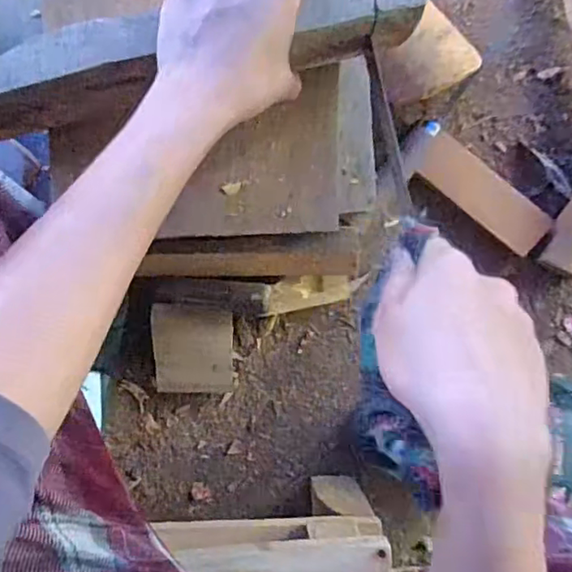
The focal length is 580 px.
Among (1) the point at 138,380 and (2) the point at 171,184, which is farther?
(1) the point at 138,380

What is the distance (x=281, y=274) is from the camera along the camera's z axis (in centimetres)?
63.1

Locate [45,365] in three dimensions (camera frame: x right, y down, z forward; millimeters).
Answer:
(-109, 36, 247)

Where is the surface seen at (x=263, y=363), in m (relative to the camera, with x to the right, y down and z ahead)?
(-0.032, 0.093, 0.692)

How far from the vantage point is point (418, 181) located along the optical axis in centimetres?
68.1

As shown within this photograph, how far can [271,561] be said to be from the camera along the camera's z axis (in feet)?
1.71

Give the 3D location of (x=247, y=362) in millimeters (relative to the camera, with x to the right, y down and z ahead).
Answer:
(-51, 91, 690)

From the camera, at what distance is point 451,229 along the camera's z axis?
69.2 centimetres

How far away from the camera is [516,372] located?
284 millimetres

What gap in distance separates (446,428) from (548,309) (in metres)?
0.52

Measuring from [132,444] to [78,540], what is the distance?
35.3 centimetres

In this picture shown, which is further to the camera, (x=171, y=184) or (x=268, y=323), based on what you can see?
(x=268, y=323)

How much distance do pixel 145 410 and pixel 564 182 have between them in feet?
1.78

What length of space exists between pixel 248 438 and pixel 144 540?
31.2 cm

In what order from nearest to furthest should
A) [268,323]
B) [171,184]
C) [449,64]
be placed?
[171,184], [449,64], [268,323]

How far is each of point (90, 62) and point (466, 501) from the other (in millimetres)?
316

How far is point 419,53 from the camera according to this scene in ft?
1.98

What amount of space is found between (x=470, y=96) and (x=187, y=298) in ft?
1.30

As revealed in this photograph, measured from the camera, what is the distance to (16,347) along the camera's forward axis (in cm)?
23.8

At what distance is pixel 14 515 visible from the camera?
217 mm

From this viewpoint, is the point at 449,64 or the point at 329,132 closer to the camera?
the point at 329,132

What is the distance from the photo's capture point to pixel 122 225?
27.9 centimetres

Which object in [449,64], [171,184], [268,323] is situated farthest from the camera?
[268,323]
